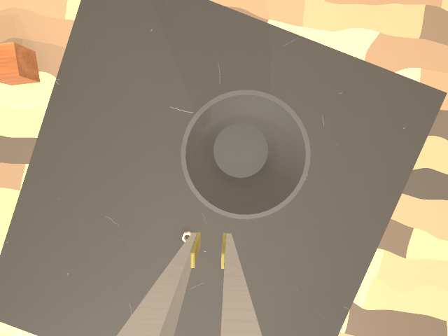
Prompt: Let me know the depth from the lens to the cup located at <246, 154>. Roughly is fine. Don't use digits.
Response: twenty-eight centimetres

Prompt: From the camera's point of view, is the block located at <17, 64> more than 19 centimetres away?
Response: yes

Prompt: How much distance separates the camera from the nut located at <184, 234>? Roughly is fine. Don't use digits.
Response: twenty-nine centimetres

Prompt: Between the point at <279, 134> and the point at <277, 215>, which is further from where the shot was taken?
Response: the point at <277, 215>

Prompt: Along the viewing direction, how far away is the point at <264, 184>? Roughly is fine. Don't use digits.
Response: twenty-four centimetres

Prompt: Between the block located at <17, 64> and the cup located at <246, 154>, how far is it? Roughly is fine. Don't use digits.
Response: twenty-one centimetres

